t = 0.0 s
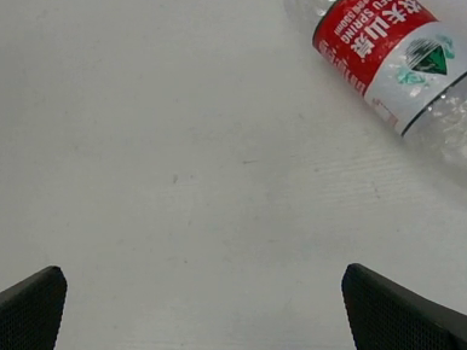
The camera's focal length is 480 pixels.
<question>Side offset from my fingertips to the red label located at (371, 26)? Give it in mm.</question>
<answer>Right by 99 mm</answer>
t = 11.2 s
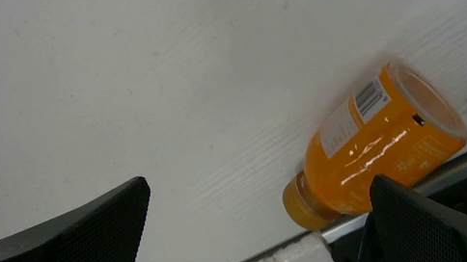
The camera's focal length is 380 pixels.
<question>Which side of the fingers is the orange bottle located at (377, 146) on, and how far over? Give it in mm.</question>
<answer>Right by 62 mm</answer>
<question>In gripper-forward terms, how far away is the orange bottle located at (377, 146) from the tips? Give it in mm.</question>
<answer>41 mm</answer>
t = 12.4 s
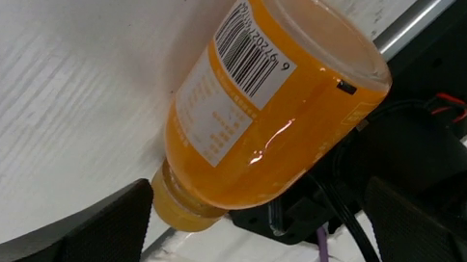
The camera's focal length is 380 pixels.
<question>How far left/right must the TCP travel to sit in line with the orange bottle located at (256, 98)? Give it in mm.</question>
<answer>Left by 1 mm</answer>
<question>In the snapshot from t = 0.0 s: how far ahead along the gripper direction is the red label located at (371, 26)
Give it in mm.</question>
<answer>187 mm</answer>
